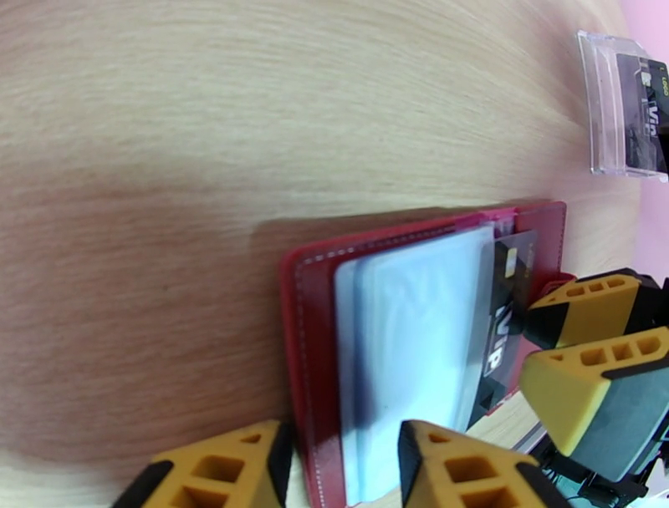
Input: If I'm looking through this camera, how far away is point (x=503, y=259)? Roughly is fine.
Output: About 118 mm from the camera.
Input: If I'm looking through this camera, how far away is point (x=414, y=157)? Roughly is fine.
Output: About 95 mm from the camera.
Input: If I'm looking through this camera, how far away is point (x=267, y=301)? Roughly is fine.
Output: About 81 mm from the camera.
